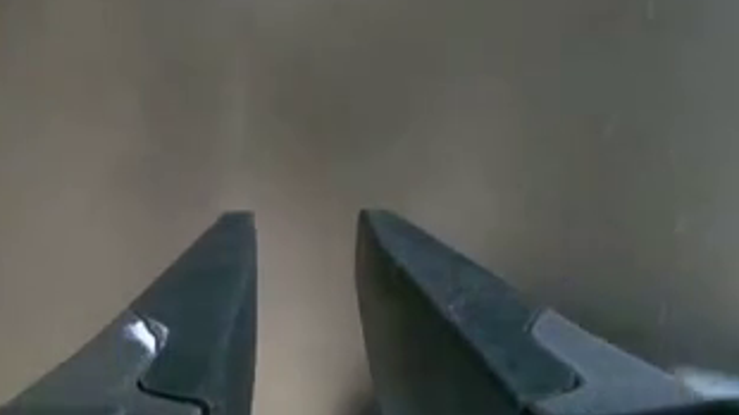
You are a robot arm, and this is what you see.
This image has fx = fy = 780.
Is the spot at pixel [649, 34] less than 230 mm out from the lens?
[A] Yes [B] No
B
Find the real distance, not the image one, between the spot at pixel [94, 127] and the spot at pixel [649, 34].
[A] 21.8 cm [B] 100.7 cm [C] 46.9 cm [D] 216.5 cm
A
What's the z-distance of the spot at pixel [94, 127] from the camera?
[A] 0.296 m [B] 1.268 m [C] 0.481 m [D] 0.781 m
A
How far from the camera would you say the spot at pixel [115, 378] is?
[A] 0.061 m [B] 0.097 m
A
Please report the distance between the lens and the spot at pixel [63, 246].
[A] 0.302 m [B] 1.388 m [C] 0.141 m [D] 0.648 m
A
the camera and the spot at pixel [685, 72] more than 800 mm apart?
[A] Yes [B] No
B
